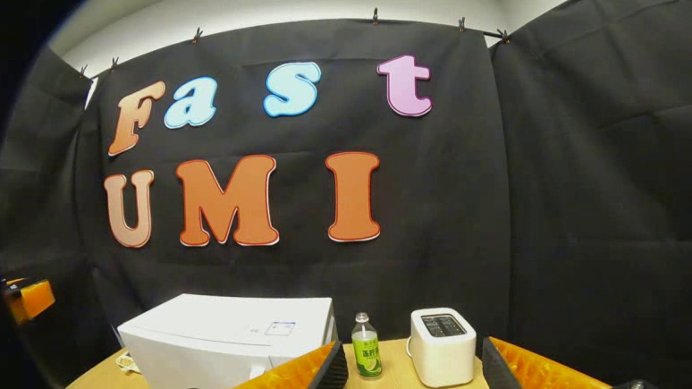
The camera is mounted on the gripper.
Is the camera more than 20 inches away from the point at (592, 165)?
yes
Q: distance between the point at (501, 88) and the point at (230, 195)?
45.3 inches
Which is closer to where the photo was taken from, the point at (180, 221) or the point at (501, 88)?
the point at (180, 221)
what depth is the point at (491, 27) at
42.4 inches
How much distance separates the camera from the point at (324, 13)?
39.6 inches
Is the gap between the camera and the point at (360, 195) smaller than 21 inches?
no
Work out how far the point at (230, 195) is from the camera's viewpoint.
34.8 inches
